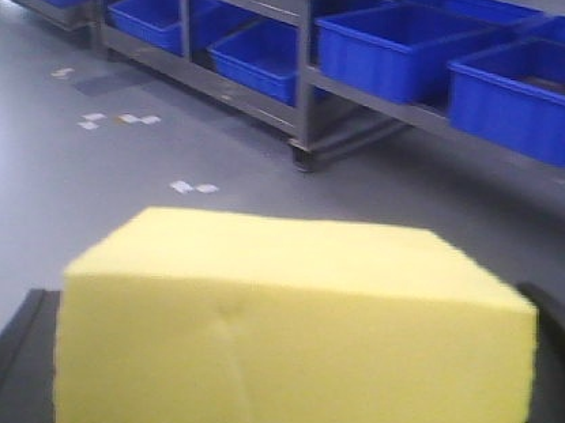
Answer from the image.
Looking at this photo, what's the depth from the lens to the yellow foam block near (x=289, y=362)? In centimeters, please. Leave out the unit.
8.4

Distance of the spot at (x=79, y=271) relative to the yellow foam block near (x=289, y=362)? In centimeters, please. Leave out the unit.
2.8

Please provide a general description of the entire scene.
A large yellow block with a slightly creased front fills the lower part of the view, with dark parts visible on either side of it. Behind it, metal shelving on casters holds several blue plastic bins. Small pale pieces or markings are scattered on the grey floor.

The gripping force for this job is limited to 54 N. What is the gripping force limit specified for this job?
The specified gripping force limit is 54 N.

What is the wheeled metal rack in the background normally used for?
It is normally used for storing items and moving them from place to place.

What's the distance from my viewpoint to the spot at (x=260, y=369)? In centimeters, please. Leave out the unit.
8.4

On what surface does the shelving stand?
A smooth grey floor

